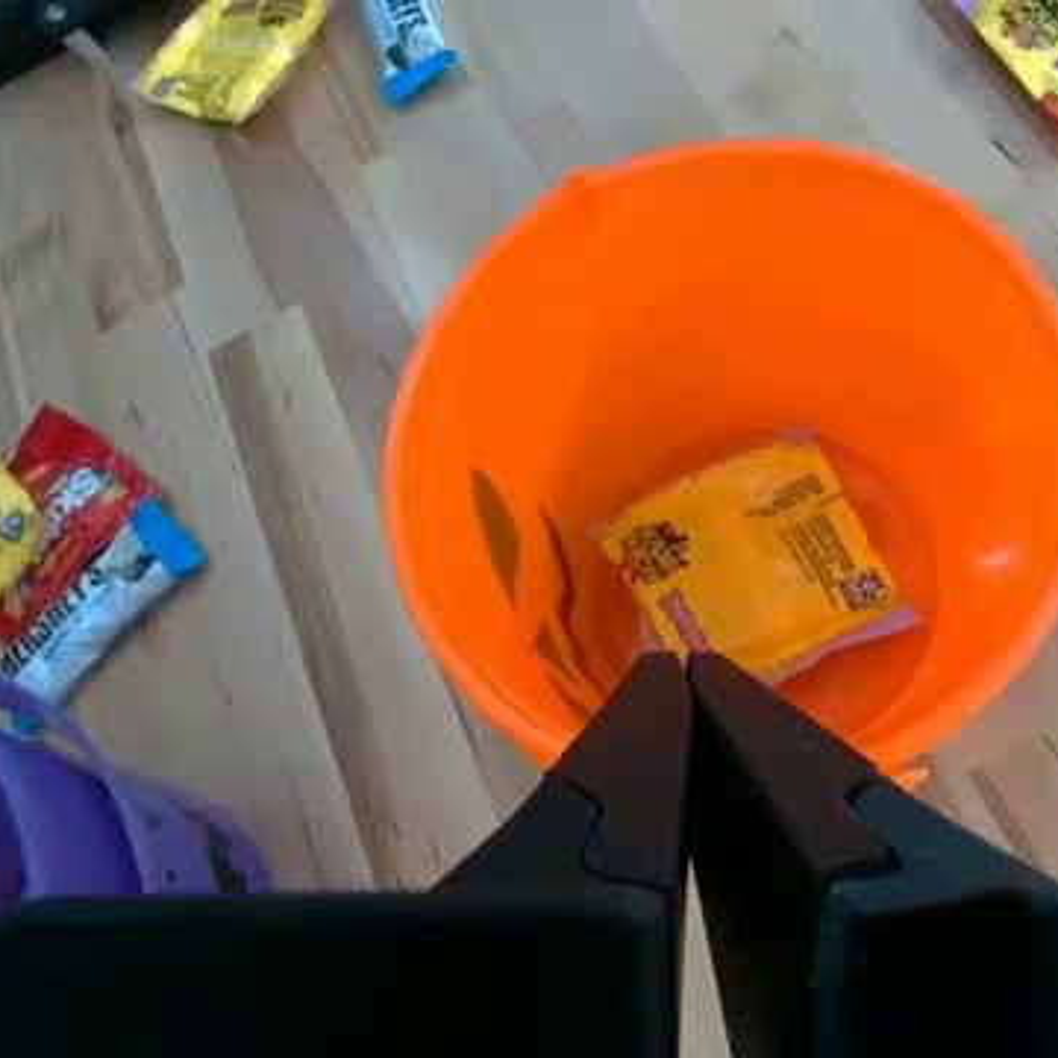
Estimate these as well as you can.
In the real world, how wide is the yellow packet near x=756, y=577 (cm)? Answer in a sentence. Edge to edge, the yellow packet near x=756, y=577 spans 7.1 cm.
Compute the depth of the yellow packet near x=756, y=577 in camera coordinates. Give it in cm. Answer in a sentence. The yellow packet near x=756, y=577 is at a depth of 28.5 cm.
